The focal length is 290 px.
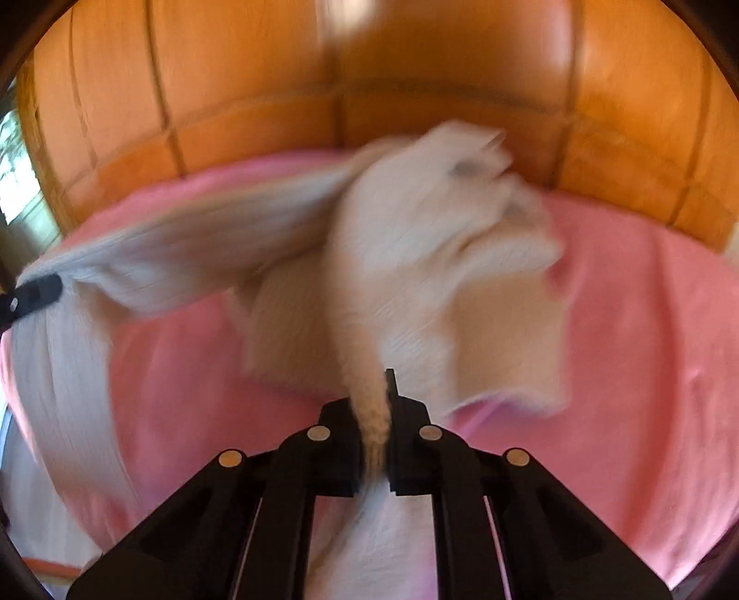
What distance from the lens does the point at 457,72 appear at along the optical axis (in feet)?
0.954

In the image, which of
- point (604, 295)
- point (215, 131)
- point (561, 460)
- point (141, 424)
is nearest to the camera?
point (561, 460)

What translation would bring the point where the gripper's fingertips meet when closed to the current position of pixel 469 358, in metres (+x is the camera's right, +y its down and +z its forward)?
(0.070, -0.001, 0.065)

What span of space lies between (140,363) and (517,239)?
0.395m

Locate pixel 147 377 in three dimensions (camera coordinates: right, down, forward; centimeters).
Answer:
(-20.8, 6.4, 20.2)

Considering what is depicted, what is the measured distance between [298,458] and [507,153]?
1.568ft

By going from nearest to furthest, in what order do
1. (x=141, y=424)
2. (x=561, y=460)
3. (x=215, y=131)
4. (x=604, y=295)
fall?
(x=561, y=460) → (x=141, y=424) → (x=604, y=295) → (x=215, y=131)

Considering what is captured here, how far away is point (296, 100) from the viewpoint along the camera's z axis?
36.8 cm

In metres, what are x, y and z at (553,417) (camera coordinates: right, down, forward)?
(0.129, 0.077, 0.160)

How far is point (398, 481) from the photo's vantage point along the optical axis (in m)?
0.069

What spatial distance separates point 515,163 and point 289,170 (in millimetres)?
369

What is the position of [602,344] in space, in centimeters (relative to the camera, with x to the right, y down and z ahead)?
(20.8, 3.1, 19.1)

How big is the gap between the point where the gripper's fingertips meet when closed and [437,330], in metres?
0.095

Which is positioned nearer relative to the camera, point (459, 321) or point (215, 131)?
point (459, 321)

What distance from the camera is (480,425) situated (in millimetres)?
164

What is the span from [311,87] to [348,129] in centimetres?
9.9

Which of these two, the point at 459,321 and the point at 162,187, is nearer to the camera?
the point at 459,321

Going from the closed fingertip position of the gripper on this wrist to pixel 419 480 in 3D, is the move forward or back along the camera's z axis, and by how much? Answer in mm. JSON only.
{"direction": "back", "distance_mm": 61}

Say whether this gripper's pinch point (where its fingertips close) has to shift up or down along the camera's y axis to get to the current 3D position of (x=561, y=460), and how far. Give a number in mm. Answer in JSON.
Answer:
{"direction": "down", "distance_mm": 66}

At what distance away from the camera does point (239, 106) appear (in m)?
0.378

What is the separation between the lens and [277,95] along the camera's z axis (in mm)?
362

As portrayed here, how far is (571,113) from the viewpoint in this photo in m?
0.275

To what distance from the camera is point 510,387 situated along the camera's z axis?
173 mm

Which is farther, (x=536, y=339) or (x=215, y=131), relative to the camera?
(x=215, y=131)

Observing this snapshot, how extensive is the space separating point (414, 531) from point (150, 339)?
287 mm

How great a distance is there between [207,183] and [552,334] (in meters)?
0.574

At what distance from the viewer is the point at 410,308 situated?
211mm
